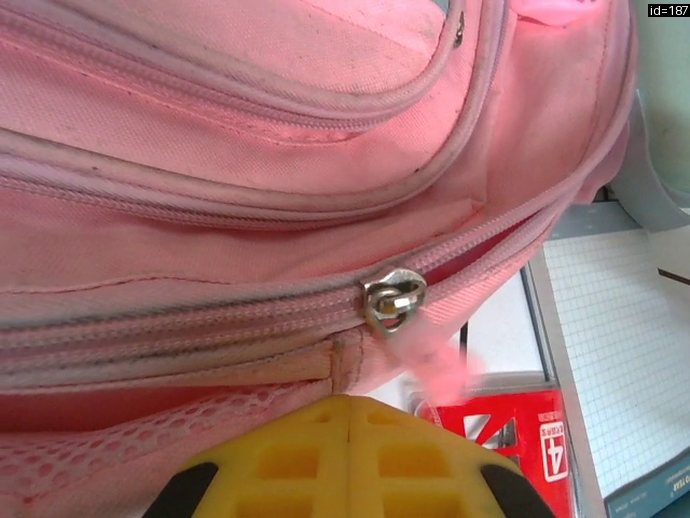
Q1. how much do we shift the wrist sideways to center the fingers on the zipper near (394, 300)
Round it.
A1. 1 cm right.

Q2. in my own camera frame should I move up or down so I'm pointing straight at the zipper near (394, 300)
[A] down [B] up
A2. B

